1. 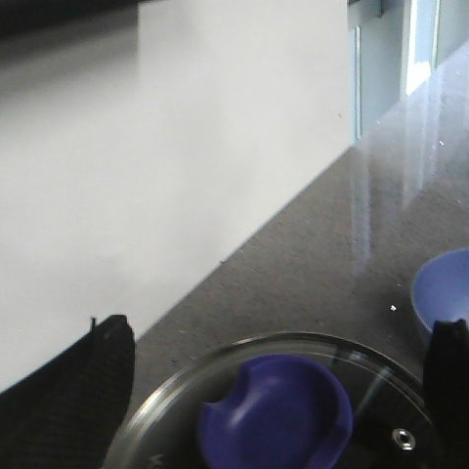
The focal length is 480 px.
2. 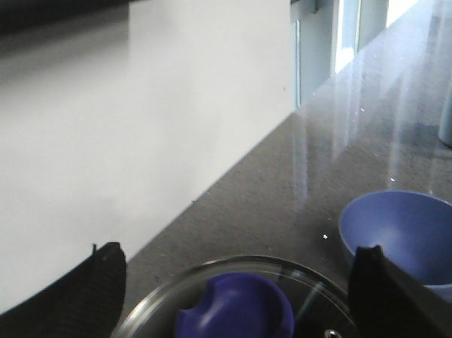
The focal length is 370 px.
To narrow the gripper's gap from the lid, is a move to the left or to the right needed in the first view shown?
right

